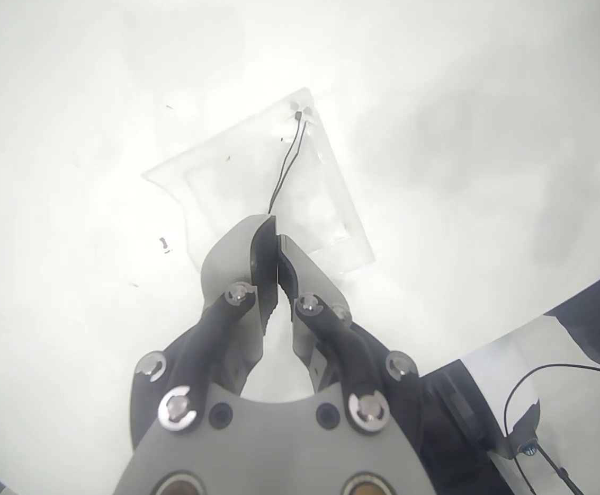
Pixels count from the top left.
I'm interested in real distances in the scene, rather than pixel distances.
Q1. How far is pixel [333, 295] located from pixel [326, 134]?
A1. 10.4 centimeters

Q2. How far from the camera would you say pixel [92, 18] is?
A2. 12.7 centimeters

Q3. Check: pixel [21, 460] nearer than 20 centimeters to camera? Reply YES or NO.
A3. NO

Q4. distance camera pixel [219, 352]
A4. 7.3 centimeters

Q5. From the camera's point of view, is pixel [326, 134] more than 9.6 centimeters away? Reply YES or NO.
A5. YES

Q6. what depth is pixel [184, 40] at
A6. 13.5 centimeters

